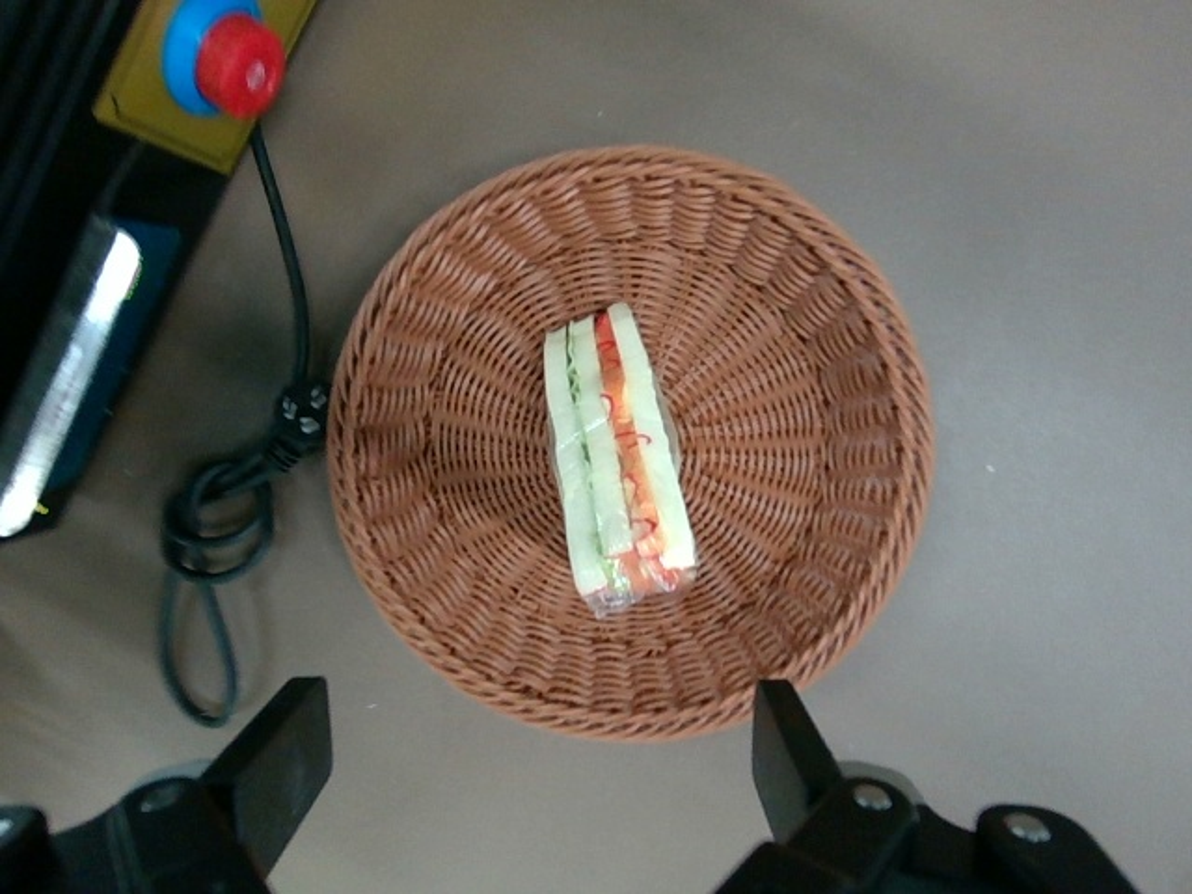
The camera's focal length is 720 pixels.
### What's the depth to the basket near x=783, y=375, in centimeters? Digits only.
37.6

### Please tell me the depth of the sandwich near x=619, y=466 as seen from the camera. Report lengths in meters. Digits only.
0.307

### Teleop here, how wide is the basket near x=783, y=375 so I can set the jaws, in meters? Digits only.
0.291

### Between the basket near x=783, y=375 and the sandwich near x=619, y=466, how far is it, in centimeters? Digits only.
12.1

